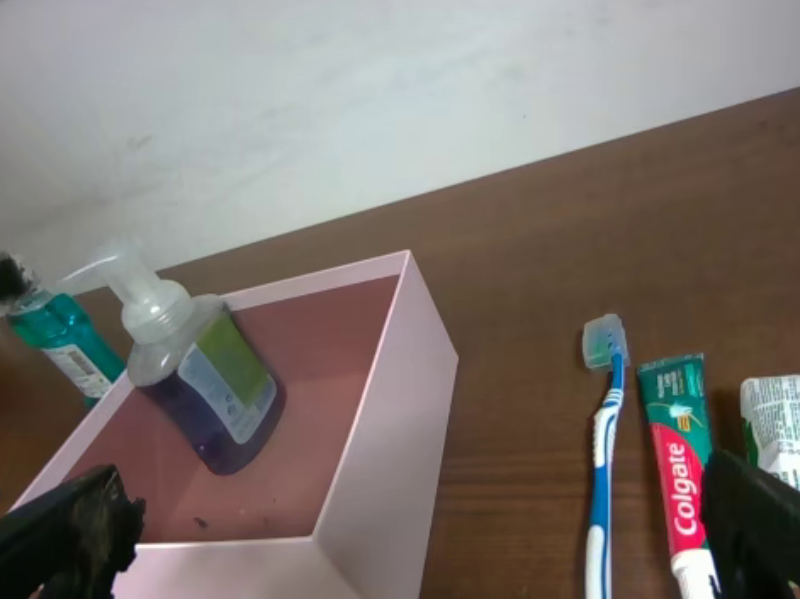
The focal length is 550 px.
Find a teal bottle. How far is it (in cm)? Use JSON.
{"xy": [46, 318], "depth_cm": 41.8}
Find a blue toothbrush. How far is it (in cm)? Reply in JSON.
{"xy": [605, 352], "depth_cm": 31.9}
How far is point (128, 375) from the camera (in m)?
0.350
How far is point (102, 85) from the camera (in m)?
0.650
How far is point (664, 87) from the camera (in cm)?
53.1
